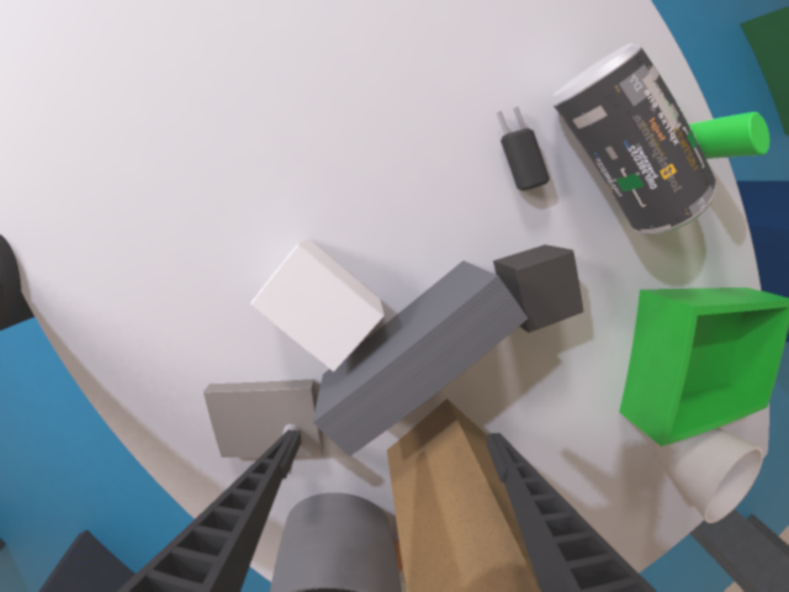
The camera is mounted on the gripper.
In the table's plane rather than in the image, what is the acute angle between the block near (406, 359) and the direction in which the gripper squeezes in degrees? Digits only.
40
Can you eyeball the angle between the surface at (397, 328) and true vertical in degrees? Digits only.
0
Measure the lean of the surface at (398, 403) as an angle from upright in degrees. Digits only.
90
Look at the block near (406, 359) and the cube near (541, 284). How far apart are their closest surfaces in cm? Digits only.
0.8
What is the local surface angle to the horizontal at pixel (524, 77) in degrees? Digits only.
0
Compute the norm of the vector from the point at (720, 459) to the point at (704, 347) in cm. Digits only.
11.2
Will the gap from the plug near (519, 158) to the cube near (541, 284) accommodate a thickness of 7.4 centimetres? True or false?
false
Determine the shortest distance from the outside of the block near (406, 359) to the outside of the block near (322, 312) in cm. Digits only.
0.8
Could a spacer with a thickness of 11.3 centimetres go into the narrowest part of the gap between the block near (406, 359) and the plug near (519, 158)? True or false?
false
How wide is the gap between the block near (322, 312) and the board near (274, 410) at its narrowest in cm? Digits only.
2.9
